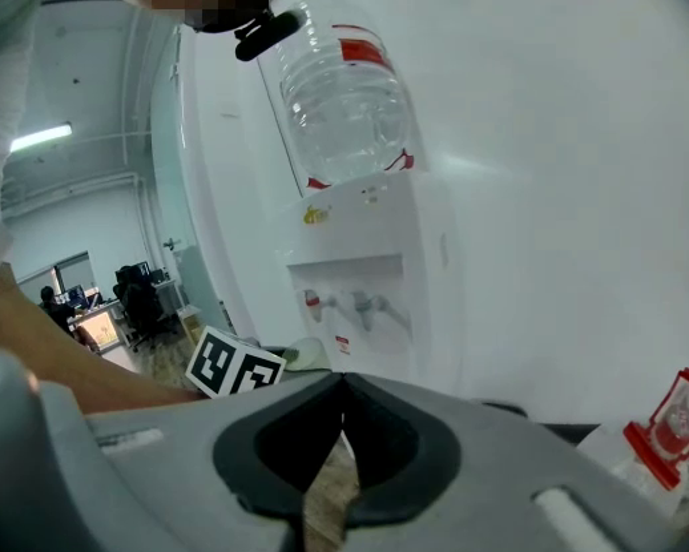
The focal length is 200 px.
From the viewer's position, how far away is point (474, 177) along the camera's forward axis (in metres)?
0.370

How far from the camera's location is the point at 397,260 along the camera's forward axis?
0.257 meters

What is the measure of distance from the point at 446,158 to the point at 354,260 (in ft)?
1.105

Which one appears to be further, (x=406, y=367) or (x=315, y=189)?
(x=315, y=189)

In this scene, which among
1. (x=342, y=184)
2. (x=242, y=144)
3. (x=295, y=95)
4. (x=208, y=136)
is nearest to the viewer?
(x=342, y=184)

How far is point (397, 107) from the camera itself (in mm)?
281

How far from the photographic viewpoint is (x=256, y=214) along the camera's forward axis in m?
0.814

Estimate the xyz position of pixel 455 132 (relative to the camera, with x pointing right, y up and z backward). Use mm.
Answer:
(248, 319, -355)

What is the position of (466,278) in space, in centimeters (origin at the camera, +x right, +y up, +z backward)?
(29.7, -0.7, -44.6)

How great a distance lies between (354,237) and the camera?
26.4 cm

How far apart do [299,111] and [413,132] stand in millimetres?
270

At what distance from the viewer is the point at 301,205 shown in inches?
12.07

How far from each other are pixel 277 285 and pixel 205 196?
0.486 meters

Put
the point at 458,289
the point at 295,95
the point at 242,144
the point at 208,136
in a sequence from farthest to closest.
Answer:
1. the point at 242,144
2. the point at 208,136
3. the point at 458,289
4. the point at 295,95

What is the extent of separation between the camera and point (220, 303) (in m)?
0.745

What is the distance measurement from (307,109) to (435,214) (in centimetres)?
28.5

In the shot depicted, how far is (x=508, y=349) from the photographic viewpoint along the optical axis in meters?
0.420

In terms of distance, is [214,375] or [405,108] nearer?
[214,375]

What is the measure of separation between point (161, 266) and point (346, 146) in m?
4.377

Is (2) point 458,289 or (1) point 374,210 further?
(2) point 458,289

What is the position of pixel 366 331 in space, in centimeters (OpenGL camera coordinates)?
(3.9, -9.9, -34.7)

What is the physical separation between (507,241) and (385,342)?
348mm

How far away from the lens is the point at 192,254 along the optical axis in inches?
31.36
